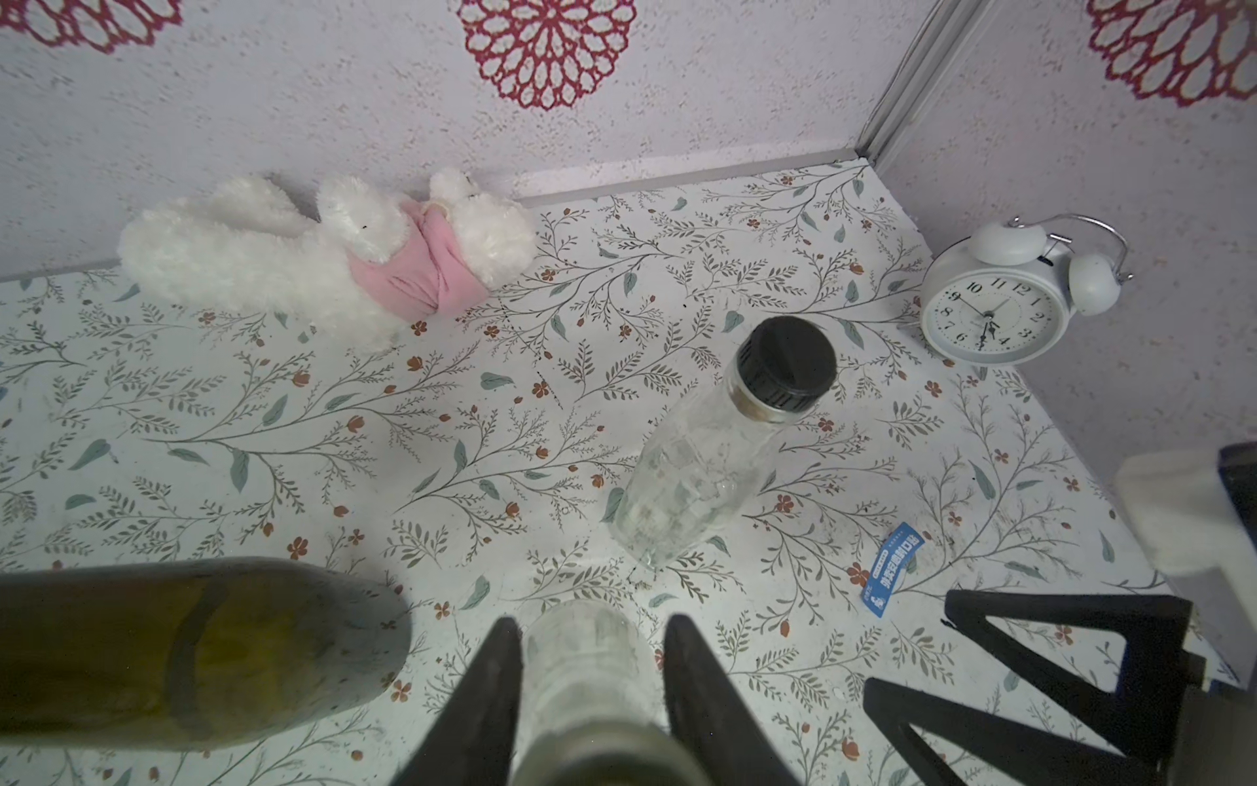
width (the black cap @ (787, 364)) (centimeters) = 3
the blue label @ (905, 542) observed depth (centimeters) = 37
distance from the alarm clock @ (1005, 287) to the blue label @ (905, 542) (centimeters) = 23
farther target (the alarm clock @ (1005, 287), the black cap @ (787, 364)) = alarm clock
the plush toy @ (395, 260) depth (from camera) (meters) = 0.34
